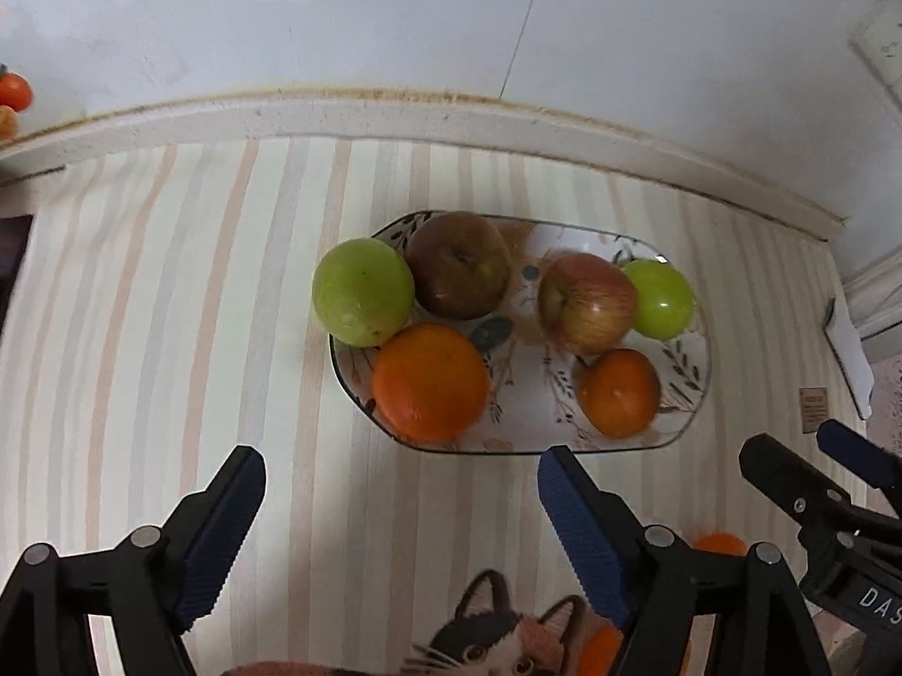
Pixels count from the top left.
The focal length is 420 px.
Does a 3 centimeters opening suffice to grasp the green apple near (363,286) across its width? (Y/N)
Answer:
N
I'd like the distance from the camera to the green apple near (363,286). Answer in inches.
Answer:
8.1 inches
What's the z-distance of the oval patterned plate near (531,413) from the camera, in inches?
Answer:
10.2 inches
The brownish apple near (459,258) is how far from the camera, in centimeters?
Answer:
22.7 centimeters
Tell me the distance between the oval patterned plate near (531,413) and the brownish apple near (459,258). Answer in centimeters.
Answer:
11.1 centimeters
